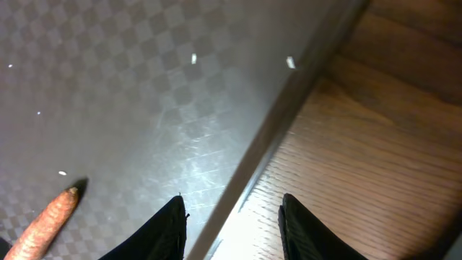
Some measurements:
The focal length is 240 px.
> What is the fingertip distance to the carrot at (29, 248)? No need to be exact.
9 inches
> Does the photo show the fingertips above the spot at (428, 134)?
no
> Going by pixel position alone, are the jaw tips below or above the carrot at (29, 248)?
above
